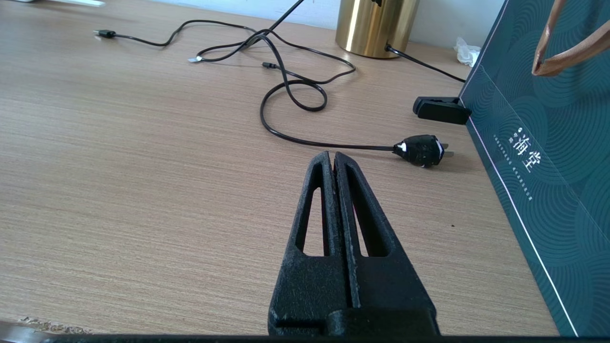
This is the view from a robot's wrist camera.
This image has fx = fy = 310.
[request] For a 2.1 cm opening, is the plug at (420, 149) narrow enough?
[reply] no
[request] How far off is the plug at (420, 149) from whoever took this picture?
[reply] 30.8 cm
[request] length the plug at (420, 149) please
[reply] 5.2 cm
